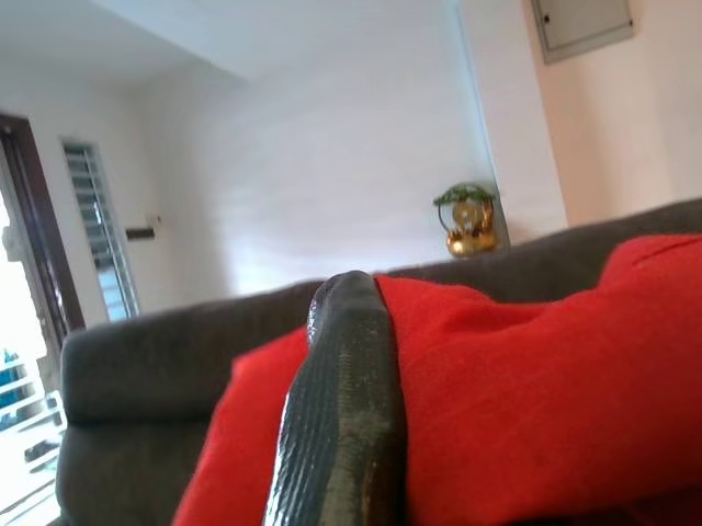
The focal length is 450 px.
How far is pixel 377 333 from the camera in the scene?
0.213ft

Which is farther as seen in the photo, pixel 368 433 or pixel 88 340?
pixel 88 340

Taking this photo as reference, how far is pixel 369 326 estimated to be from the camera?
0.219 feet

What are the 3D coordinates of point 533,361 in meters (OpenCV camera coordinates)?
(0.024, 0.013, 0.058)

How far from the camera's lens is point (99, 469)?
88.6 cm

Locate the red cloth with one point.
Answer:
(527, 384)

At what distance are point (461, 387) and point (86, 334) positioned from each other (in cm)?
109.5

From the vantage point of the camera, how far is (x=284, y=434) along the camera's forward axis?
0.060m

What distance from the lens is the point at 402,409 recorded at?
5.7cm

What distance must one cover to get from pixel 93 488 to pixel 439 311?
1.060 m

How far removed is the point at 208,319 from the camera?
858mm

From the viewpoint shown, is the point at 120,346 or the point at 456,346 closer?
the point at 456,346

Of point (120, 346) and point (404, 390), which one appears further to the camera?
point (120, 346)

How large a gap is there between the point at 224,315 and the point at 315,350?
0.825 meters

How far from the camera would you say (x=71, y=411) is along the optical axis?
0.958 metres

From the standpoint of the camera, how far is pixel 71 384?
944mm

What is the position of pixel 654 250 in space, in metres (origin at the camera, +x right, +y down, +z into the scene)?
(0.047, -0.002, 0.069)

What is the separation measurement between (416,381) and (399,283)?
26 millimetres
